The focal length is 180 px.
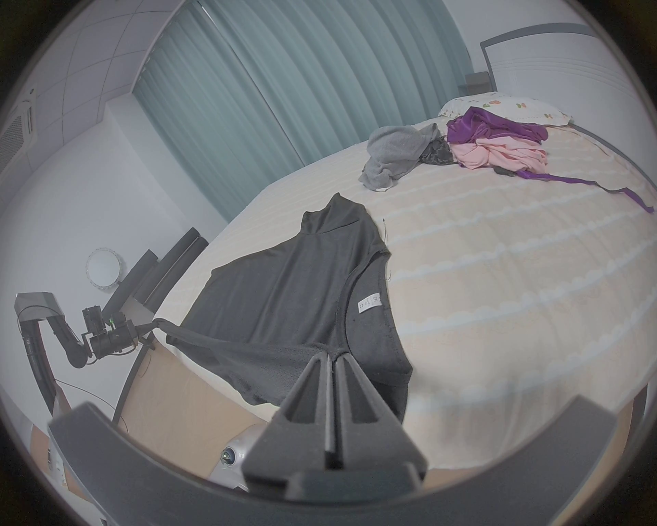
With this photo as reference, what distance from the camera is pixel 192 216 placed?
81.36 inches

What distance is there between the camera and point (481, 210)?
0.230 m

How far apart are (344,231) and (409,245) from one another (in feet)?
0.463

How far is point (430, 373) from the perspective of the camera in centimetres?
13.6

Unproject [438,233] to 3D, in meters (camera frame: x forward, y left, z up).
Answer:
(0.247, -0.172, 0.046)

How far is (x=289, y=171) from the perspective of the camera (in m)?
1.701

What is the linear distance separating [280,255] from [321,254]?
0.419 ft

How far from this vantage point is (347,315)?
229 millimetres

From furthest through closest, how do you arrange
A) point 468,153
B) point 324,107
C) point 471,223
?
1. point 324,107
2. point 468,153
3. point 471,223

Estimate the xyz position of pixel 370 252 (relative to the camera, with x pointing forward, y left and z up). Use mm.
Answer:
(278, -68, 16)

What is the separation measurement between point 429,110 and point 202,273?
6.157 feet

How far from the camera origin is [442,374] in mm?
129

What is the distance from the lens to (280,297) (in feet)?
1.031

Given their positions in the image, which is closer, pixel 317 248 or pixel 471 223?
pixel 471 223

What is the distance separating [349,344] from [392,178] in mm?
430

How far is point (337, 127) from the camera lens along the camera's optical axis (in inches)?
51.37

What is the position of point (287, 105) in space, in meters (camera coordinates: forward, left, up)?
(1.225, 0.352, 1.380)

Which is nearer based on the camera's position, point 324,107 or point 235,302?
point 235,302

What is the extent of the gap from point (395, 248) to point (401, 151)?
0.326 meters

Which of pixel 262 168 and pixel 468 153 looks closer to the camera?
pixel 468 153

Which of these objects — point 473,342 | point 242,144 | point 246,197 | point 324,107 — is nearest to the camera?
point 473,342

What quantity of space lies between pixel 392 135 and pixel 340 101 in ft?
3.963

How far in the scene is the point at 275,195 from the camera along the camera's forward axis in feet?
3.365
